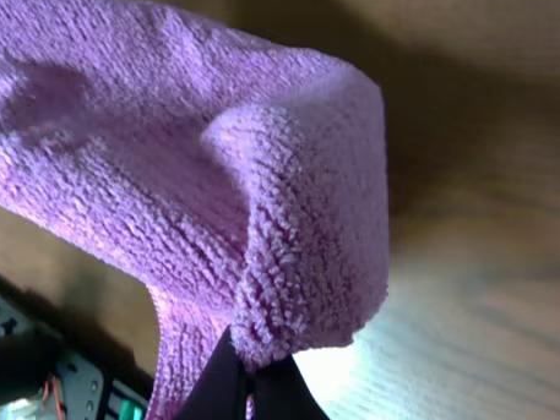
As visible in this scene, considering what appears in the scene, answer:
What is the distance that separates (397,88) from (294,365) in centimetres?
23.7

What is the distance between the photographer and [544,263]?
22.5 cm

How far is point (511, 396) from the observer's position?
22.5cm

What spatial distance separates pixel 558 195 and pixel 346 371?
16.2 centimetres

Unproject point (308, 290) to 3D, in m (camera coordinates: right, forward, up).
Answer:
(0.006, 0.086, -0.017)

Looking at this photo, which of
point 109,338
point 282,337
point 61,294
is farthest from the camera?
point 61,294

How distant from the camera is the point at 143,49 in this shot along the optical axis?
0.631 feet

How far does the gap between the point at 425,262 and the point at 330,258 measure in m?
0.18

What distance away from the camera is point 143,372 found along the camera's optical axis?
349 millimetres

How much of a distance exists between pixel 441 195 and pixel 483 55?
0.09m

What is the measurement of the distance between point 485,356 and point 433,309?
3.6 cm

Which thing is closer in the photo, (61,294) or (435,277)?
(435,277)

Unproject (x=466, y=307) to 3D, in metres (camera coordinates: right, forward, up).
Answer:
(0.107, 0.239, -0.057)

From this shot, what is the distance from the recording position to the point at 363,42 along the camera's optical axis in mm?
282

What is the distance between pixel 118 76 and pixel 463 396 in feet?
0.84

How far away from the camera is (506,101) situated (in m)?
0.24

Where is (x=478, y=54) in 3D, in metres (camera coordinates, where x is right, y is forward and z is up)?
(0.119, 0.249, 0.094)

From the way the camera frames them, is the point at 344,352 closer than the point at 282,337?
No

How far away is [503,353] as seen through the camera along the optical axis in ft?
0.75

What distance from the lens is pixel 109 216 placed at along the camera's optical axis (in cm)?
12.5

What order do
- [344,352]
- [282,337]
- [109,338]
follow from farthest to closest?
[109,338] > [344,352] > [282,337]

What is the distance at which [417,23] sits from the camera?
0.874 feet

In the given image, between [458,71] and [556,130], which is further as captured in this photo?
[458,71]
